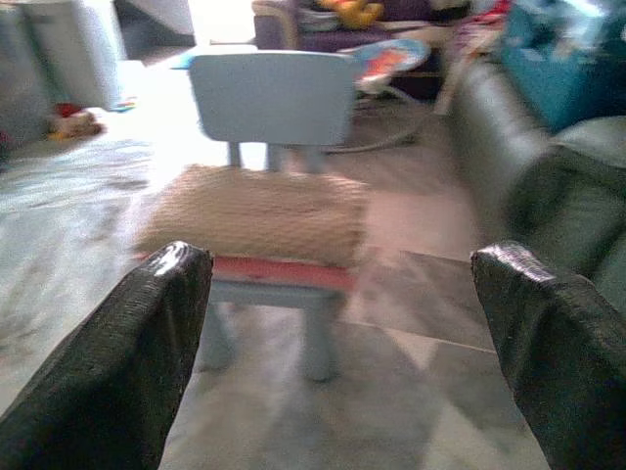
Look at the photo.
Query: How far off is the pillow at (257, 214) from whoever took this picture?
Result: The pillow at (257, 214) is at a depth of 79.8 cm.
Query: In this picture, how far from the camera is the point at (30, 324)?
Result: The range from the camera to the point at (30, 324) is 112.0 cm.
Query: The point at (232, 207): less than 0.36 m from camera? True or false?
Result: false
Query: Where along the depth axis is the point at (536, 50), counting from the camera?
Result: The estimated depth of the point at (536, 50) from the camera is 103.0 cm.
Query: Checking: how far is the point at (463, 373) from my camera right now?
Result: The z-distance from the camera to the point at (463, 373) is 97.5 cm.
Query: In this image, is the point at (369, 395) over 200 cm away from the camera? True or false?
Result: false
